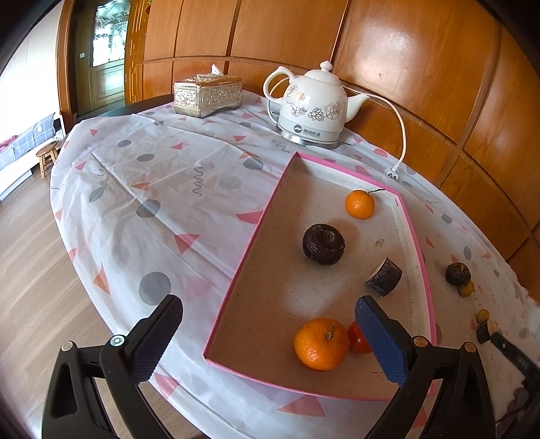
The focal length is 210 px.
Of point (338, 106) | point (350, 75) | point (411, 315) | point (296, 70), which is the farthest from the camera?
point (296, 70)

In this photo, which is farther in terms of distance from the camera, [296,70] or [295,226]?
[296,70]

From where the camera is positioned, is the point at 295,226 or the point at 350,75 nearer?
the point at 295,226

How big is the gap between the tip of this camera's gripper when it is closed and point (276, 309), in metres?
0.04

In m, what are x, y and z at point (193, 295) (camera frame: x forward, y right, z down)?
(0.155, -0.060, 0.049)

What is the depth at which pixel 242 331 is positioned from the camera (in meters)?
0.14

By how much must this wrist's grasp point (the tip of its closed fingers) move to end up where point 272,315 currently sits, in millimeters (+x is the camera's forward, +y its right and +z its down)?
(24, 3, 28)

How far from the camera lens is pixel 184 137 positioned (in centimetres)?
34.4

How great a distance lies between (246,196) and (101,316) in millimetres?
222

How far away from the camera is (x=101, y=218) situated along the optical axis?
0.18m

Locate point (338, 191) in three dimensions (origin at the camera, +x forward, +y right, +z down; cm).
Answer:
(29.5, 10.6, -6.6)

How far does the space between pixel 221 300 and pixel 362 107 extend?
1.751 feet

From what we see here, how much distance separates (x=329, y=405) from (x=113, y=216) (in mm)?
279

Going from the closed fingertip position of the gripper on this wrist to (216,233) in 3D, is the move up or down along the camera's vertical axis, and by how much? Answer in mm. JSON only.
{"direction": "up", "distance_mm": 36}

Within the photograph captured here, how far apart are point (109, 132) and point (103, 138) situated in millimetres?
38

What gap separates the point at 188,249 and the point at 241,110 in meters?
0.48

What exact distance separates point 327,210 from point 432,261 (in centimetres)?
19.1

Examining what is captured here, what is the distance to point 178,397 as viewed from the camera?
11.7 cm

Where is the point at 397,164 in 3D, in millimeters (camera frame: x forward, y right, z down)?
(348, 265, -146)

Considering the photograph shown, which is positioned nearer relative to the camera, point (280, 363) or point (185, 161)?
point (280, 363)

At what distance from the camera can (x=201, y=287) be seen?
6.36 inches

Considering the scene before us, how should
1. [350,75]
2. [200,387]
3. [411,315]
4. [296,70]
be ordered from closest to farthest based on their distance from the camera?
[200,387], [411,315], [350,75], [296,70]

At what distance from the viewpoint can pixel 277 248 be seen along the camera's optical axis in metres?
0.20

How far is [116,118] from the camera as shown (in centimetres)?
38.6

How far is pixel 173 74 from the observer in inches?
26.78

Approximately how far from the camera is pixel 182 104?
0.43 metres

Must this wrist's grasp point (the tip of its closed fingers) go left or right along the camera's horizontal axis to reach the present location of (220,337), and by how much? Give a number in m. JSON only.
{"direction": "left", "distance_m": 0.034}
